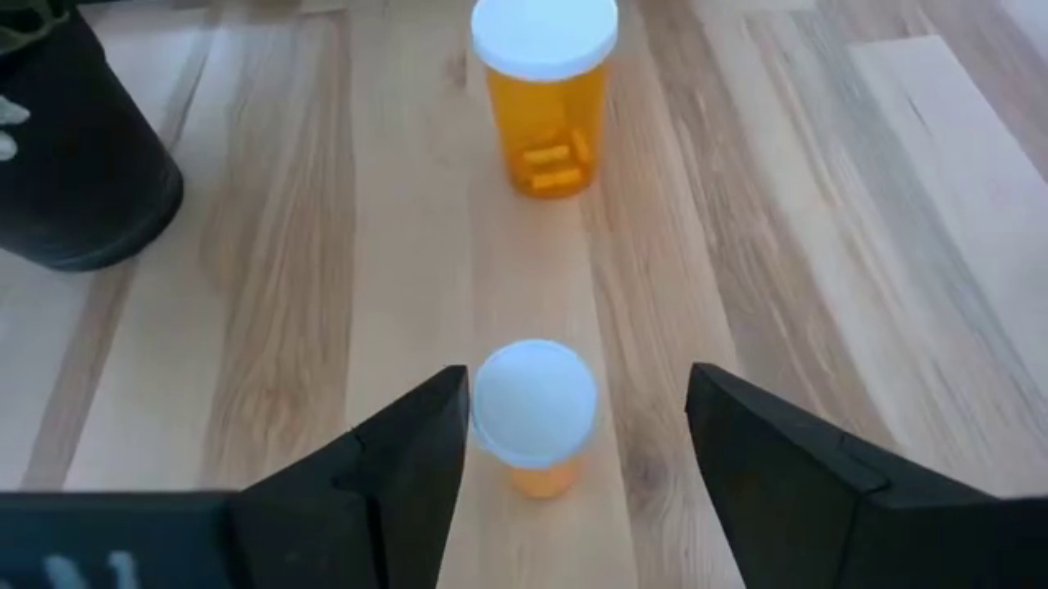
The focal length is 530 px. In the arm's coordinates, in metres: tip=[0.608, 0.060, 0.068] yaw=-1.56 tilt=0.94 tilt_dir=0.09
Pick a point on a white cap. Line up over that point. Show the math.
White cap: pixel (536, 414)
Going straight down, the gripper lands at: (584, 390)
Gap right in the picture ≈ -0.010 m
Gap up in the picture ≈ -0.005 m
Picture right, in the arm's axes = (cos(yaw), sin(yaw)) = (cos(-1.56), sin(-1.56)) = (0.011, -1.000)
Picture up, in the arm's axes = (-sin(yaw), cos(yaw)) = (1.000, 0.011)
Move = gap right × picture right + gap up × picture up = -0.010 × (0.011, -1.000) + (-0.005) × (1.000, 0.011) = (-0.005, 0.010) m
Goal = tip + move = (0.608, 0.060) + (-0.005, 0.010) = (0.603, 0.070) m
Distance to move = √((-0.005)² + 0.010²) = 0.011 m
Lined up already (within 0.02 m)? 0.011 < 0.02, so yes
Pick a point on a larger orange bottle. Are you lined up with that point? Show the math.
Larger orange bottle: pixel (546, 90)
Going straight down, the gripper lands at: (584, 390)
Gap right in the picture ≈ -0.007 m
Gap up in the picture ≈ 0.099 m
Picture right, in the arm's axes = (cos(yaw), sin(yaw)) = (cos(-1.56), sin(-1.56)) = (0.011, -1.000)
Picture up, in the arm's axes = (-sin(yaw), cos(yaw)) = (1.000, 0.011)
Move = gap right × picture right + gap up × picture up = -0.007 × (0.011, -1.000) + 0.099 × (1.000, 0.011) = (0.099, 0.008) m
Goal = tip + move = (0.608, 0.060) + (0.099, 0.008) = (0.707, 0.068) m
Distance to move = √(0.099² + 0.008²) = 0.099 m
Lined up (within 0.02 m)? 0.099 ≥ 0.02, so no
